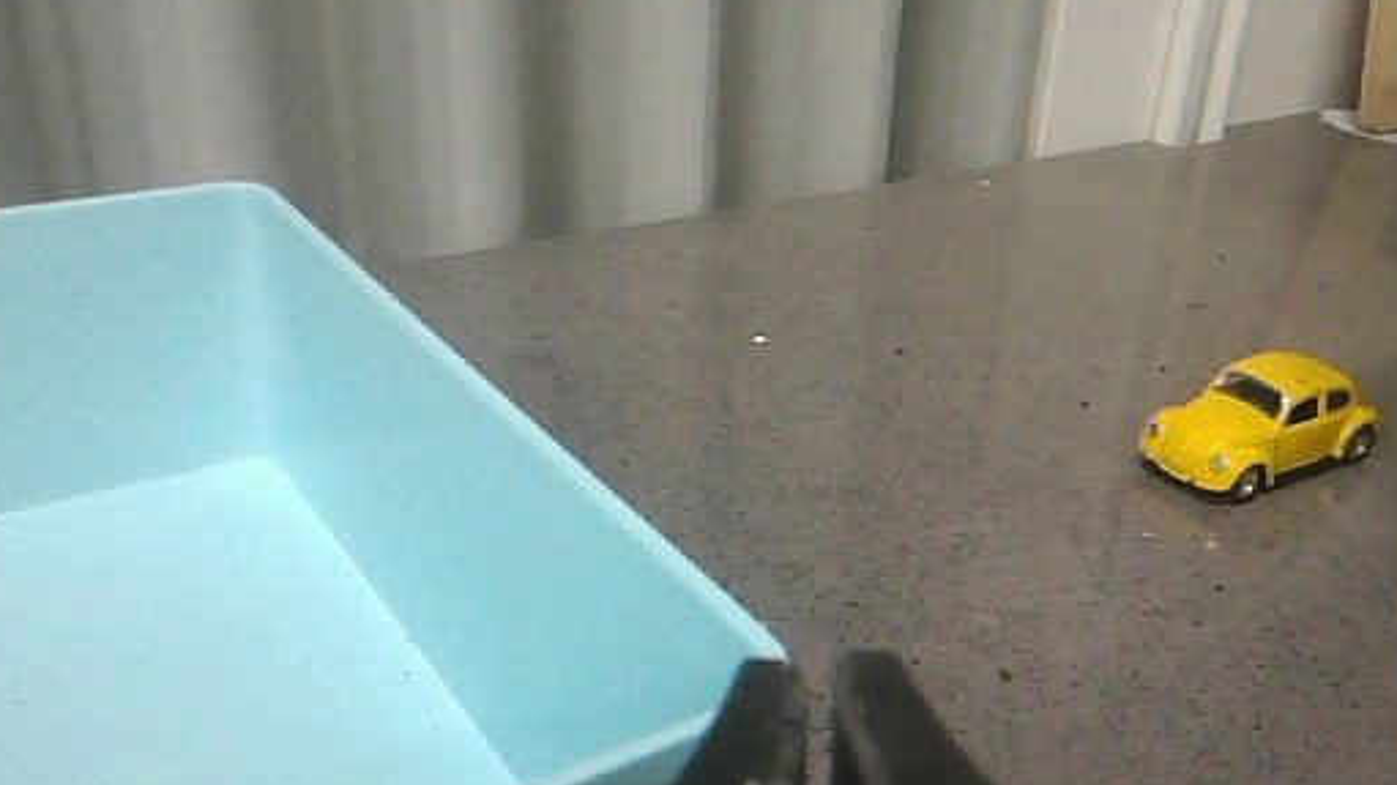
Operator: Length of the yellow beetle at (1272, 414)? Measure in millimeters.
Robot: 90mm.
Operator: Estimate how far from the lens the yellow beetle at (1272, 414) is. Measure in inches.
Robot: 20.7in.
